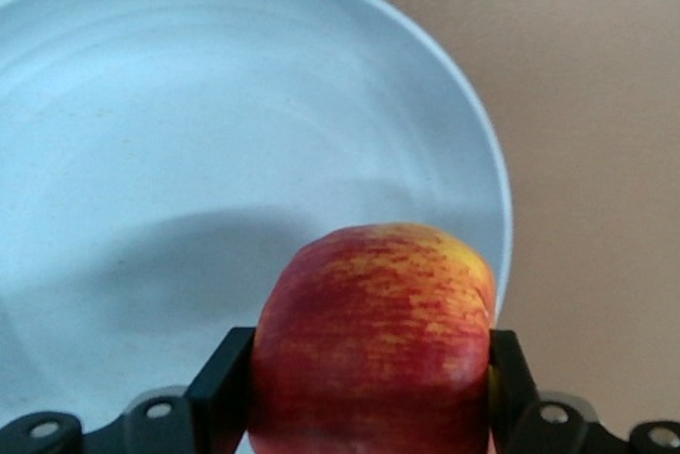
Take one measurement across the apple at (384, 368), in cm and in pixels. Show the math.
Real span ≈ 5.5 cm
Edges: (252, 362), (486, 373)
Span in the image = sqrt((486 - 252)^2 + (373 - 362)^2) = 234 px
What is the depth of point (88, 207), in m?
0.167
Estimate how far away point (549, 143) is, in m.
0.245
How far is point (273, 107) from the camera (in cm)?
18.2
